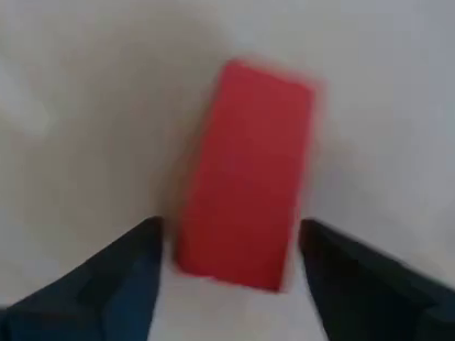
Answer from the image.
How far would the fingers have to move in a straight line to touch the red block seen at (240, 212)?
1.8 cm.
